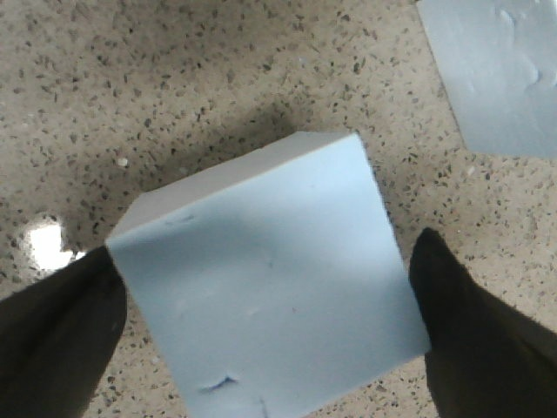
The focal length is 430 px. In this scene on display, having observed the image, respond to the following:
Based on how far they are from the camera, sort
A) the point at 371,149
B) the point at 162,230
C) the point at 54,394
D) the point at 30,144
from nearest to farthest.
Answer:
the point at 54,394, the point at 162,230, the point at 30,144, the point at 371,149

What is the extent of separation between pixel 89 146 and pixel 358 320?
0.329ft

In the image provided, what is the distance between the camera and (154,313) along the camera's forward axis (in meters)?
0.093

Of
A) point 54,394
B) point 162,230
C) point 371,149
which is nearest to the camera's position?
point 54,394

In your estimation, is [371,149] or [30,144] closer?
[30,144]

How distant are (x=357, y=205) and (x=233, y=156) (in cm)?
6.3

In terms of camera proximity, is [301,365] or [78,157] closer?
[301,365]

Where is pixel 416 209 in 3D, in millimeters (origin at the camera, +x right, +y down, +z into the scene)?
(54, 8, 167)

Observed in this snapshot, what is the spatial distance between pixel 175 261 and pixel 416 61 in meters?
0.117

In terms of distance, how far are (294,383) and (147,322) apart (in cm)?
3.8

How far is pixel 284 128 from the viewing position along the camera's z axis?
0.501 ft

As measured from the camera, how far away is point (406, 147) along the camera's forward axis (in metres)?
0.163

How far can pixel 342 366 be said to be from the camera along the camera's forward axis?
10.4 centimetres

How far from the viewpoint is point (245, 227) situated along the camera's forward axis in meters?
0.095

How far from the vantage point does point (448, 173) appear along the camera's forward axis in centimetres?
16.7

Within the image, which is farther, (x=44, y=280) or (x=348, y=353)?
(x=348, y=353)

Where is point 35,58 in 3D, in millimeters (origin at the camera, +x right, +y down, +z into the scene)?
(-76, -41, 135)

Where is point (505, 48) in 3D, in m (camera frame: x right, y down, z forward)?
(0.066, -0.041, 0.125)

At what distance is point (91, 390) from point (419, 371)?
0.445 feet

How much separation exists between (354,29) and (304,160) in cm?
7.9

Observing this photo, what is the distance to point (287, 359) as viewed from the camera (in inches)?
3.97

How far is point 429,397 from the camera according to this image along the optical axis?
0.588 ft

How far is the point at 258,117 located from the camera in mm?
150
